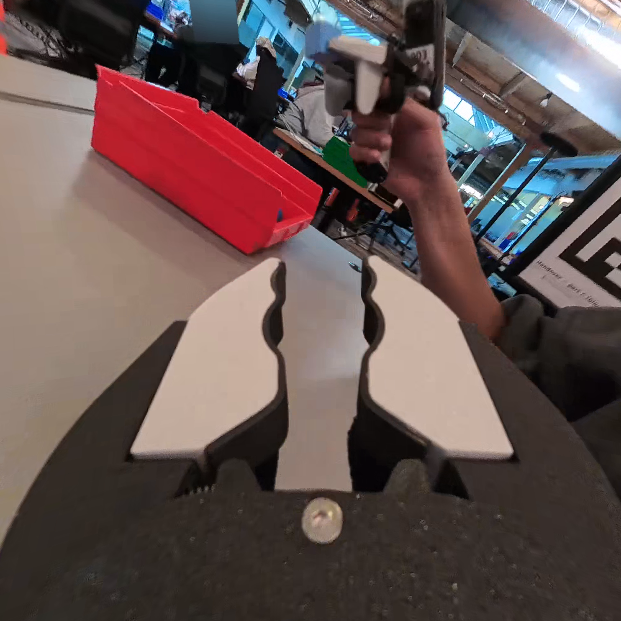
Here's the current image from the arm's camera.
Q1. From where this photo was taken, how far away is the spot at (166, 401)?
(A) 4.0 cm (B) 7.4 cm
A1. B

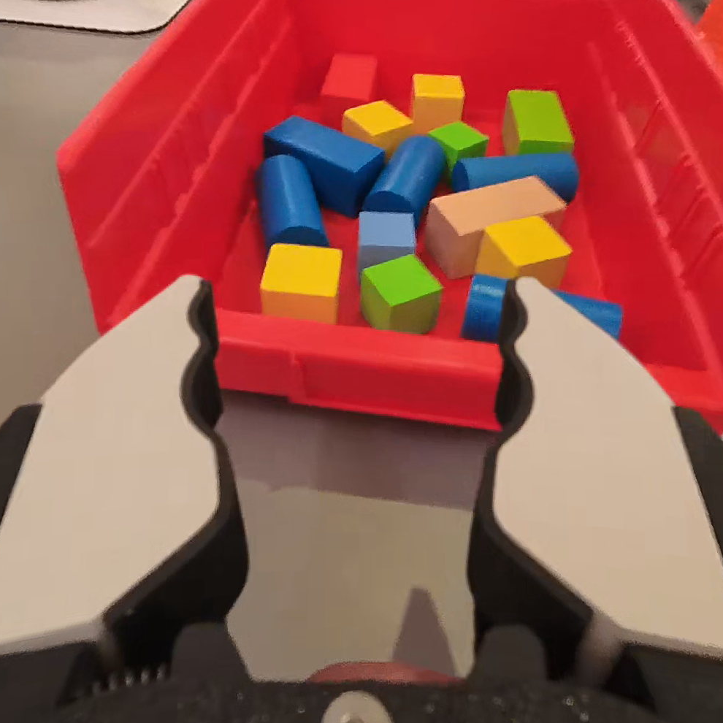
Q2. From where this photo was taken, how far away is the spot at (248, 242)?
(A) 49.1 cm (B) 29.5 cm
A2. B

